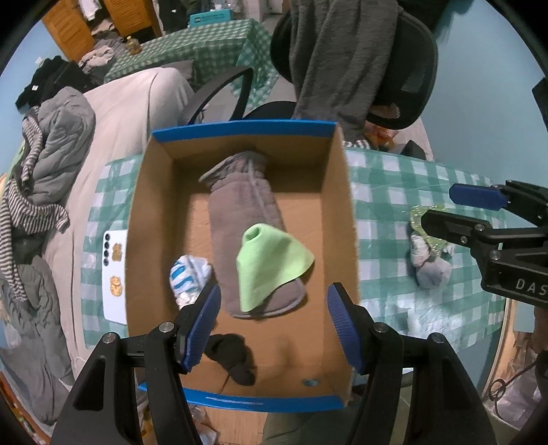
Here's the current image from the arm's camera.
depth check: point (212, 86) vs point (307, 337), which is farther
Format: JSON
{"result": "point (212, 86)"}
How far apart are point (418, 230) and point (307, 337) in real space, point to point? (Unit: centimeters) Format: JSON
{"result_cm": 22.5}
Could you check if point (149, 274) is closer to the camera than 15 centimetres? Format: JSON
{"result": false}
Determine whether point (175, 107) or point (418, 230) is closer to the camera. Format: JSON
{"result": "point (418, 230)"}
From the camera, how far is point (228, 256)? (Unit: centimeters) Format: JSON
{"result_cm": 24.5}
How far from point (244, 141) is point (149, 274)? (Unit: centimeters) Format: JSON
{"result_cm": 19.9}
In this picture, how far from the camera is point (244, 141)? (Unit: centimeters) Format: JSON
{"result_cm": 24.0}
